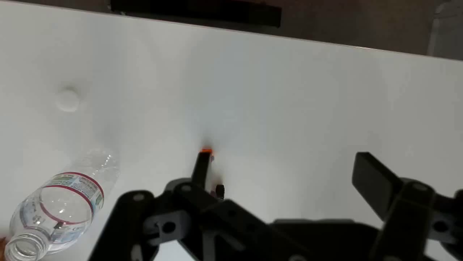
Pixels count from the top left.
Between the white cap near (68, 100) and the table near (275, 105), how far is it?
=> About 300 millimeters.
